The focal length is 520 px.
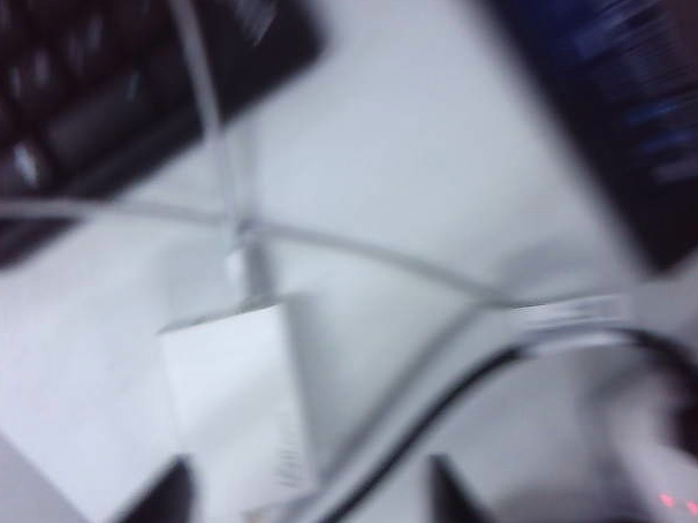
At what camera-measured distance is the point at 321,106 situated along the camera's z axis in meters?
0.18

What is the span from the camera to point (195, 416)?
16.8cm

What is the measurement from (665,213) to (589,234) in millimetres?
31

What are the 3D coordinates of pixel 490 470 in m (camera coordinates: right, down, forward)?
(0.058, 0.086, 0.215)

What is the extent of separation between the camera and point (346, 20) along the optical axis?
175mm

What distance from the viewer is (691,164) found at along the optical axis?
0.20 meters

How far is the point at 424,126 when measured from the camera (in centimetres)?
18.5

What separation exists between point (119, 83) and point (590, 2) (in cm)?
15.8

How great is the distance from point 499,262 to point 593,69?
0.251 feet

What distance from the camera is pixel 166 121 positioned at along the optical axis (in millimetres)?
159

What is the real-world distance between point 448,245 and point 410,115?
0.05 metres

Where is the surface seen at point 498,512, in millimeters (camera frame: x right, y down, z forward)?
(62, 104, 218)

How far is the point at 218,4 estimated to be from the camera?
0.509 feet

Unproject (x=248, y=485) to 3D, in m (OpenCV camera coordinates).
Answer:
(-0.032, 0.072, 0.171)

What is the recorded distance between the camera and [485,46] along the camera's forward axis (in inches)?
7.23

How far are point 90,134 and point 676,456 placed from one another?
9.20 inches

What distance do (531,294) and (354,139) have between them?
9.1 centimetres

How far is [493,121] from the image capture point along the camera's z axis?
0.613ft
